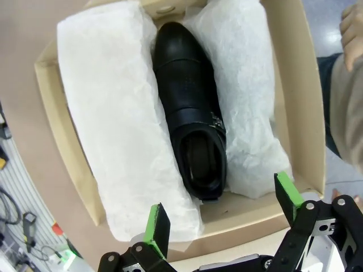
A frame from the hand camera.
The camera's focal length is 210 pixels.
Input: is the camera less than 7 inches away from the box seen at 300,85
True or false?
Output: False.
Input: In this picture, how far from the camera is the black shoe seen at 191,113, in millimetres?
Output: Depth: 249 millimetres.
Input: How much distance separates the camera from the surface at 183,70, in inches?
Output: I'd estimate 9.9 inches.
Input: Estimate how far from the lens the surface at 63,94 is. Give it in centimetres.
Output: I'd estimate 31.8 centimetres.
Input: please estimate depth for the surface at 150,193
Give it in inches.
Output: Its depth is about 10.7 inches.
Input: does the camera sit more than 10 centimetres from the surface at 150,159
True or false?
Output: True.
